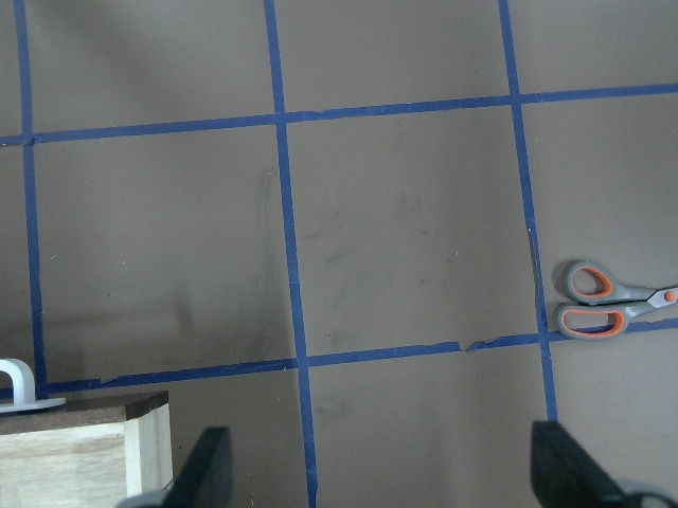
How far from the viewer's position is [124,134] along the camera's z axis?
0.481 meters

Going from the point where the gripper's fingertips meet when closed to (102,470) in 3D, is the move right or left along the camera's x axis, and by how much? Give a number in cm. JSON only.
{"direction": "left", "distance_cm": 18.0}

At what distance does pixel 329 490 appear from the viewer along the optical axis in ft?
1.540

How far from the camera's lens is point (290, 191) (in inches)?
19.06

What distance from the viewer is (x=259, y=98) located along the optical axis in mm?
488

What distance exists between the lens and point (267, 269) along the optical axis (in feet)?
1.570

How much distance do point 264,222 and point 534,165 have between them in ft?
0.909

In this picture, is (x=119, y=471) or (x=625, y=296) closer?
(x=119, y=471)

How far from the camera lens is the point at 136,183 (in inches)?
18.78

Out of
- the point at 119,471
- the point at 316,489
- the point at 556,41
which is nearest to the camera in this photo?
the point at 119,471

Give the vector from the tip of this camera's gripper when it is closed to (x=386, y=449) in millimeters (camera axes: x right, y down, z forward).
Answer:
(31, 130, 314)

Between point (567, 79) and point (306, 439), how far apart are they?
1.462ft

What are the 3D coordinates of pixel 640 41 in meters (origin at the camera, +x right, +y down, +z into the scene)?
(0.312, -0.222, 0.511)

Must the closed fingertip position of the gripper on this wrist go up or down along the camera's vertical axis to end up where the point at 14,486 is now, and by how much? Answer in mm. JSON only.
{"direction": "down", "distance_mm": 105}

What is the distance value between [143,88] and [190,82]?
0.150 ft

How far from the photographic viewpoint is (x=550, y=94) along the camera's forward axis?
0.503m

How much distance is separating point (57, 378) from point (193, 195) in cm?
21.4

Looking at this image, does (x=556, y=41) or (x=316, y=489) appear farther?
(x=556, y=41)

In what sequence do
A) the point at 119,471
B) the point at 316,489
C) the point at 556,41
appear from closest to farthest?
the point at 119,471 → the point at 316,489 → the point at 556,41

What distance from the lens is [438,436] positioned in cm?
47.7

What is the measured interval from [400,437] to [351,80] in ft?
1.164

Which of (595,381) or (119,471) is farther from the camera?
(595,381)

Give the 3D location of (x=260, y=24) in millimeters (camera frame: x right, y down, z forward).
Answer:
(-81, -230, 493)

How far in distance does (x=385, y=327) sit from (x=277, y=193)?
169 mm

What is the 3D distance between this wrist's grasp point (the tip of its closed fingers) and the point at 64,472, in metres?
0.292

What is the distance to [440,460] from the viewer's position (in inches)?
18.74

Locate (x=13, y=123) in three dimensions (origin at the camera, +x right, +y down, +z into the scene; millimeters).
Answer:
(-318, -127, 475)
